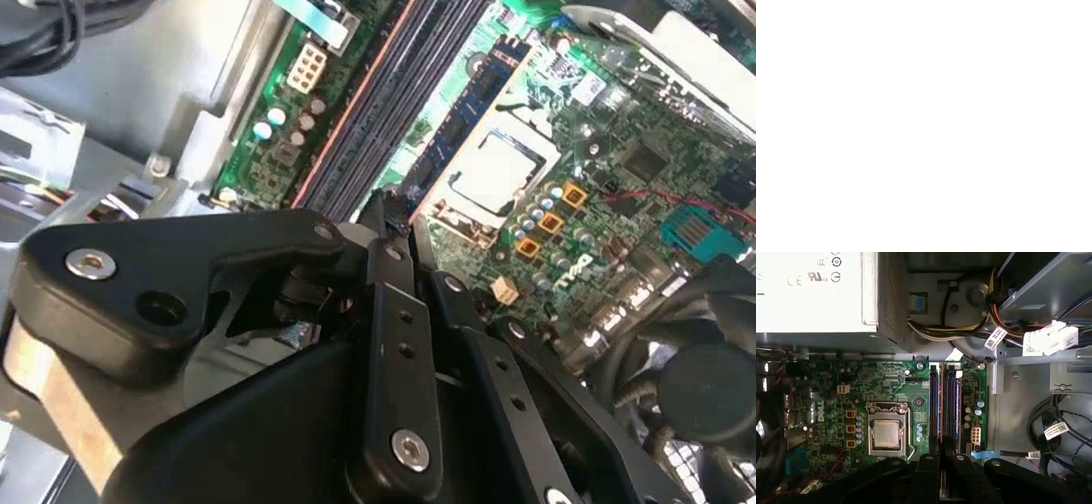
measured depth of the green motherboard at column 887, row 384 (cm) ... 25.0
the processor socket at column 885, row 433 distance from viewpoint (cm) ... 24.9
distance camera to the spot at pixel column 813, row 276 (cm) ... 10.4
the spot at pixel column 1080, row 431 observed depth (cm) ... 25.7
the spot at pixel column 1020, row 261 distance to camera (cm) ... 15.1
the spot at pixel column 1024, row 434 distance to camera (cm) ... 26.4
